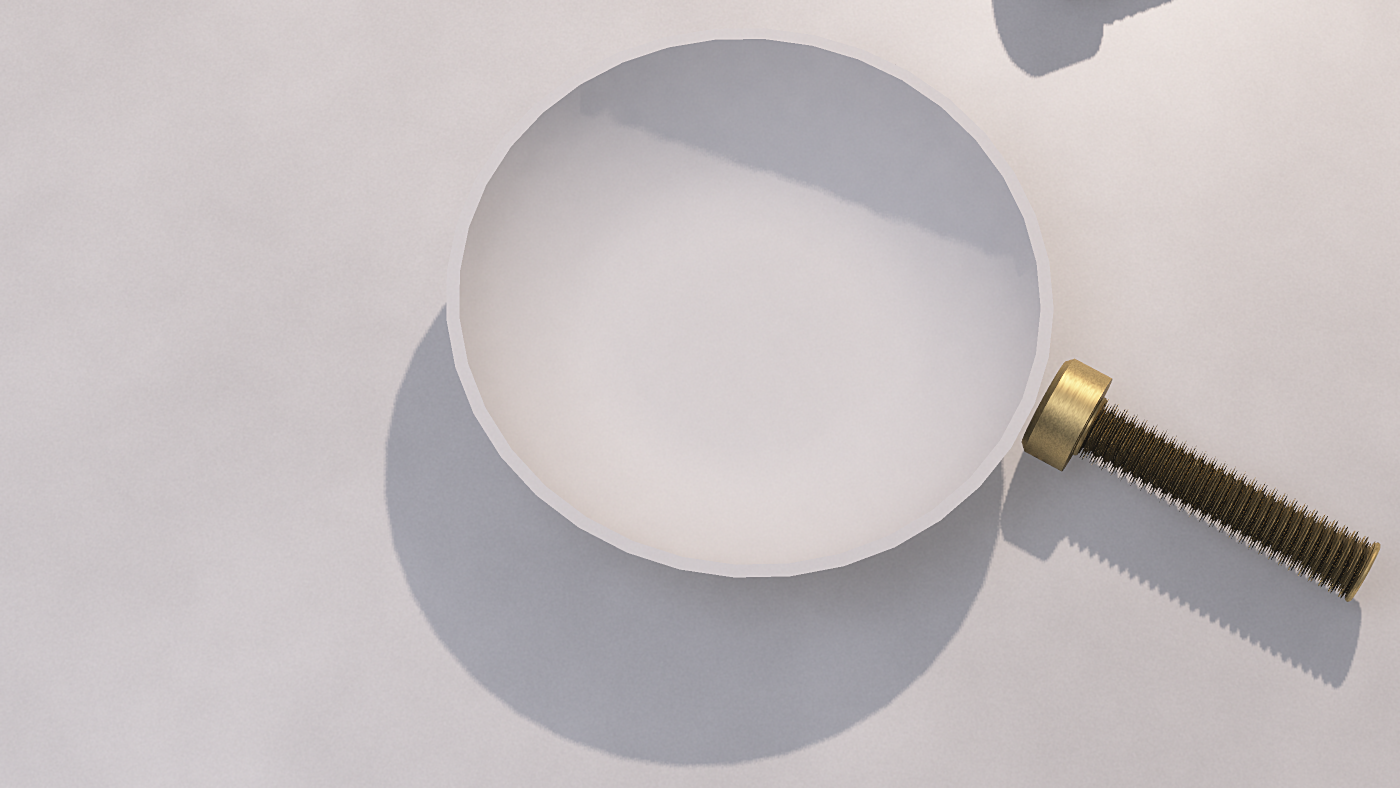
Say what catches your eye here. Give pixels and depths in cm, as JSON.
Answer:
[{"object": "bowl", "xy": [749, 302], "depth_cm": 62.3}]

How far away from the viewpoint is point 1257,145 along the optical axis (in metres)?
0.65

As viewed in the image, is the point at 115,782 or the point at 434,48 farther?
the point at 434,48

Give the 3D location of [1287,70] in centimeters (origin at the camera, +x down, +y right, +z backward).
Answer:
(-8.2, 14.9, -65.7)

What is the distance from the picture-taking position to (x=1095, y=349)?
625mm

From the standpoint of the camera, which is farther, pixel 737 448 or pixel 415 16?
pixel 415 16

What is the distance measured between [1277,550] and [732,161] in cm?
16.1

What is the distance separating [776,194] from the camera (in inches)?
24.97

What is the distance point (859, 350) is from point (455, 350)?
0.10m

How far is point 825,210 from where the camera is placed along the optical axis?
0.63 metres

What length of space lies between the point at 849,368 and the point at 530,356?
76mm

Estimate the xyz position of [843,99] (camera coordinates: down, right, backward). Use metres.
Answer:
(-0.071, 0.035, -0.627)

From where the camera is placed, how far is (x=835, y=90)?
2.055 feet

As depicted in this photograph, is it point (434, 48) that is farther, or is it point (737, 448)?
point (434, 48)

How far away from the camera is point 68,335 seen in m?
0.62

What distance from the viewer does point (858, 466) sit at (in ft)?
1.99

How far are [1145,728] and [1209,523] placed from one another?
0.175 ft

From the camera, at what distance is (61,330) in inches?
24.42
